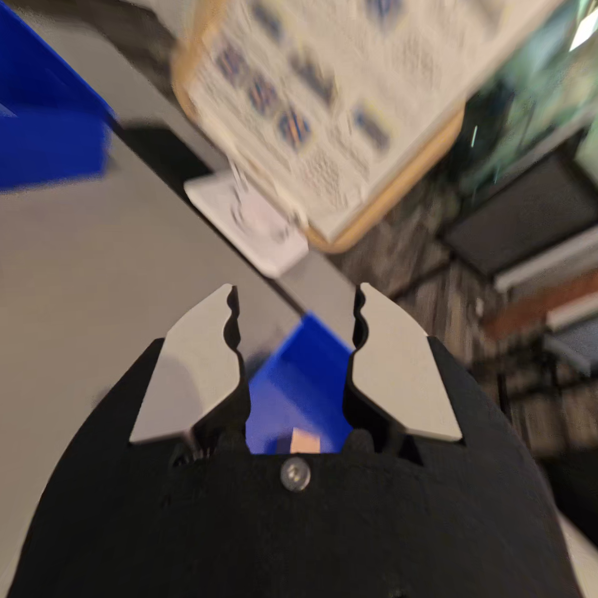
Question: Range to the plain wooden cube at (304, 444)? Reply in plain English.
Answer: Depth: 11.5 inches.

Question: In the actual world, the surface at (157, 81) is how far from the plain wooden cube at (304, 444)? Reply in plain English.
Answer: Around 104.1 inches.

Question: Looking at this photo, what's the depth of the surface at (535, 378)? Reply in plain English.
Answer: I'd say 105.3 inches.

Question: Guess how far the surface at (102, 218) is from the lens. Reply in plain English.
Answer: It's 13.8 inches away.

